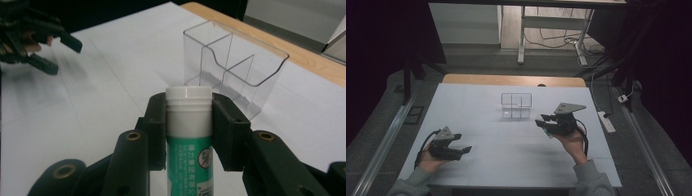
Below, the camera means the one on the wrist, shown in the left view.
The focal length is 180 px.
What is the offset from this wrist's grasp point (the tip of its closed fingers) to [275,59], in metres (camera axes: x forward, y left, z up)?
(0.106, -0.118, 0.053)

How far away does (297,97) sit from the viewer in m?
0.287

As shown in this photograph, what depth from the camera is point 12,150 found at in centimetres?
25.3

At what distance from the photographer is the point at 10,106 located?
1.014 ft

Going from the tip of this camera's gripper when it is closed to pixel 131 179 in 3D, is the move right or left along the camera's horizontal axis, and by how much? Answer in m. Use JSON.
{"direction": "left", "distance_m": 0.021}

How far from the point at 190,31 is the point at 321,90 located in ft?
0.791

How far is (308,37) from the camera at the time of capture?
141.3 centimetres

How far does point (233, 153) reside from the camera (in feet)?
0.245

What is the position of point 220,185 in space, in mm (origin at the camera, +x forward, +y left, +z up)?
(206, -56, -102)

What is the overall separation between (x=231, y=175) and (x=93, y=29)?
0.489m

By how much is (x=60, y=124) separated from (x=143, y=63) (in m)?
0.190

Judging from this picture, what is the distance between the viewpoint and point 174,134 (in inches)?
3.51

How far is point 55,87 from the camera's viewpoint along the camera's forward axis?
338 millimetres

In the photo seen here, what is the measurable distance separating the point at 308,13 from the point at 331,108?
1.482 meters

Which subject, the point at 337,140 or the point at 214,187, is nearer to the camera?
the point at 214,187

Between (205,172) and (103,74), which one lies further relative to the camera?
(103,74)

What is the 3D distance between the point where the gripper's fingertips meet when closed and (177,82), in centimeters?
22.1

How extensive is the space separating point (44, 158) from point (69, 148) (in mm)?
34

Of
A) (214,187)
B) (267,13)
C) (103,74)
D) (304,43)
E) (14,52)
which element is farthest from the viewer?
(267,13)

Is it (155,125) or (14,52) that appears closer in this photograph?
(155,125)

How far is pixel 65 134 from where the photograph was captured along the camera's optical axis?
266 millimetres

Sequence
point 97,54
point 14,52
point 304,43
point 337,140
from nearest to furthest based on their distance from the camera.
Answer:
point 337,140
point 14,52
point 97,54
point 304,43

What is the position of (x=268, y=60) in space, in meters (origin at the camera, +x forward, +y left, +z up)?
(0.228, -0.124, 0.048)

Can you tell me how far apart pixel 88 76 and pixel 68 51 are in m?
0.123

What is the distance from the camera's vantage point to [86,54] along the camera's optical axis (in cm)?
40.9

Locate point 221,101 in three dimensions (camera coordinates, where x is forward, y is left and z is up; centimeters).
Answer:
(9.3, -2.6, -0.2)

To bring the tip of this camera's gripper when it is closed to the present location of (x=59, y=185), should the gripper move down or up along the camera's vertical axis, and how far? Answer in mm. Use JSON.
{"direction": "down", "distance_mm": 19}
